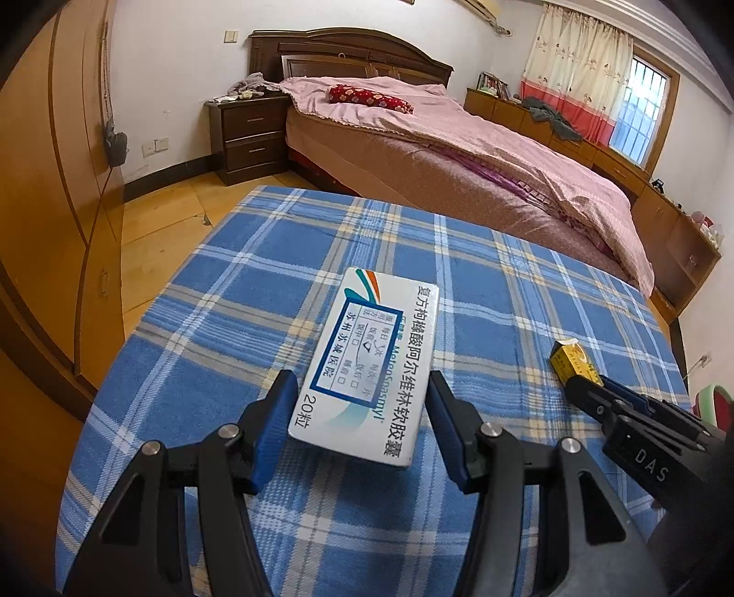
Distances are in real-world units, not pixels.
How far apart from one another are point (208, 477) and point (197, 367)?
94 millimetres

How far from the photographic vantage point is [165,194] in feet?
4.412

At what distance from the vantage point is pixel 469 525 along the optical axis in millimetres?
95

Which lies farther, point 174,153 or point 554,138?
point 554,138

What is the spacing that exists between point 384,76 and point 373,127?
1357 mm

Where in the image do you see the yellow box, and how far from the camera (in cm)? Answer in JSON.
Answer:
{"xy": [574, 361], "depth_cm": 15.1}

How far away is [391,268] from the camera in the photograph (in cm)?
21.2

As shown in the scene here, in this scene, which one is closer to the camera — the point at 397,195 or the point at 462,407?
the point at 462,407

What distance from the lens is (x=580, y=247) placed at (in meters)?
0.606

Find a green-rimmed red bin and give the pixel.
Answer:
(714, 404)

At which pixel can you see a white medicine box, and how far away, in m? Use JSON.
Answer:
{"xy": [372, 349], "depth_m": 0.118}

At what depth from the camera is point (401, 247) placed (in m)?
0.233

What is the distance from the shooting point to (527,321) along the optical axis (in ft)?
0.635

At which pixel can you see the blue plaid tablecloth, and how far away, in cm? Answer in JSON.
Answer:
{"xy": [257, 284], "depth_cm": 18.1}

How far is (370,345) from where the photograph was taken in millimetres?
119

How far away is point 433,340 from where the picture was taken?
0.122 m

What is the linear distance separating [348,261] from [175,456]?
0.570 feet

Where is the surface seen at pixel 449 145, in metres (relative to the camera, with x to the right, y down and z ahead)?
(0.298, -0.545, 0.835)

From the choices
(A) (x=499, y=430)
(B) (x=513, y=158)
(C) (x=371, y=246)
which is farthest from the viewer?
(B) (x=513, y=158)

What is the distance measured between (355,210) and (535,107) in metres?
3.367

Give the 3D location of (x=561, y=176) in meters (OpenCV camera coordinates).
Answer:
(0.850, -0.546, 0.898)
